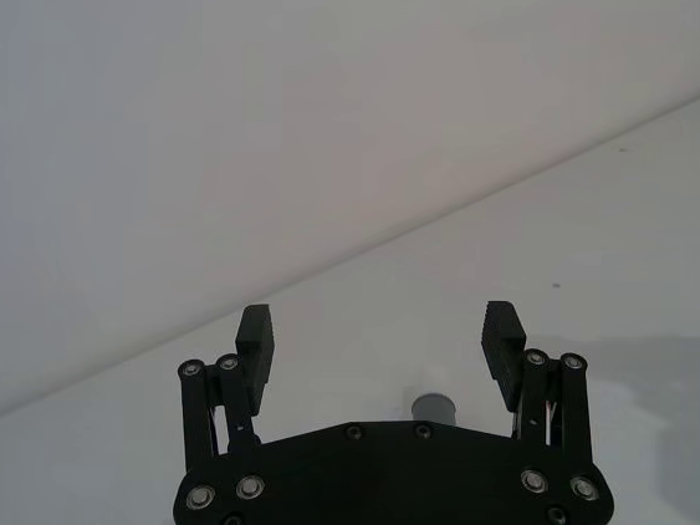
Prompt: The spot at pixel column 603, row 421 and the spot at pixel column 409, row 65: which one is nearer to the camera?
(A) the spot at pixel column 603, row 421
(B) the spot at pixel column 409, row 65
Response: (A)

Prompt: Please compute the straight-line distance between the spot at pixel column 409, row 65 and the spot at pixel column 603, row 421.
(A) 31.9 cm
(B) 20.2 cm
Response: (A)

Prompt: dist the spot at pixel column 164, row 385 to the spot at pixel column 434, row 141?
(A) 11.2 cm
(B) 19.2 cm
(C) 32.8 cm
Response: (C)

Prompt: Measured from the camera, is the spot at pixel column 434, row 141 farther than the spot at pixel column 164, row 385?
(A) Yes
(B) No
Response: (A)

Prompt: Let me know the depth of the spot at pixel column 466, row 49.
(A) 26.3 cm
(B) 15.7 cm
(C) 44.2 cm
(D) 9.3 cm
Response: (C)

Prompt: distance from camera to the spot at pixel column 274, row 90?
(A) 18.6 cm
(B) 38.7 cm
Response: (B)

Prompt: What's the depth of the spot at pixel column 240, row 171 in this frame?
(A) 40.7 cm
(B) 27.8 cm
(C) 59.7 cm
Response: (A)

Prompt: Kindly provide the distance between the spot at pixel column 240, row 171 and the spot at pixel column 466, row 49.
(A) 23.3 cm
(B) 10.8 cm
(C) 50.4 cm
Response: (A)

